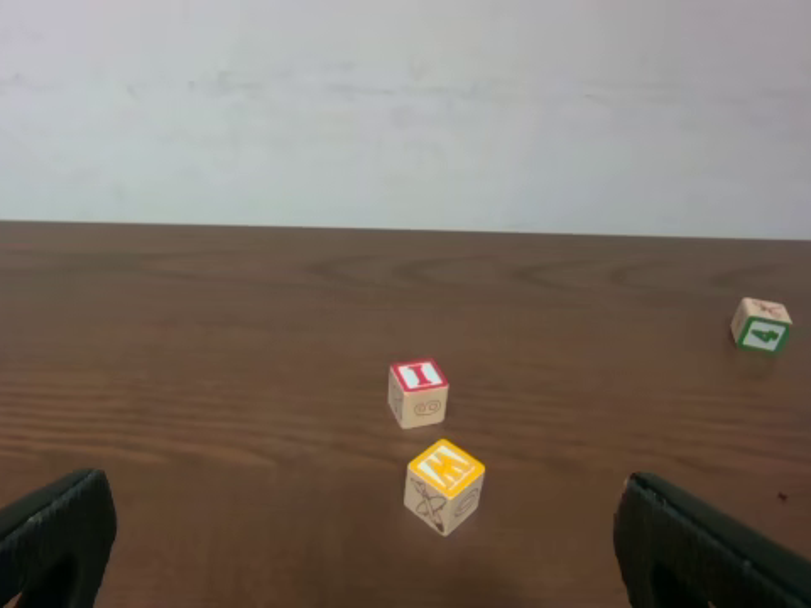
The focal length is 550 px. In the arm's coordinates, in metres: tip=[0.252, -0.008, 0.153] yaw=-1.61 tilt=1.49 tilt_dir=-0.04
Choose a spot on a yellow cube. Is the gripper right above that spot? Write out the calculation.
Yellow cube: at (445, 475)
Spot straight below the gripper: below the image
Error right in the image ≈ 0.047 m
Error up in the image ≈ 0.129 m
Image right, in the arm's axes = (cos(yaw), sin(yaw)) = (cos(-1.61), sin(-1.61)) = (-0.039, -0.999)
Image up, in the arm's axes = (-sin(yaw), cos(yaw)) = (0.999, -0.039)
Move = error right × image right + error up × image up = 0.047 × (-0.039, -0.999) + 0.129 × (0.999, -0.039) = (0.127, -0.052) m
Target = tip + move = (0.252, -0.008) + (0.127, -0.052) = (0.379, -0.060) m
Distance to move = √(0.127² + (-0.052)²) = 0.137 m
Lined up (within 0.02 m)? 0.137 ≥ 0.02, so no
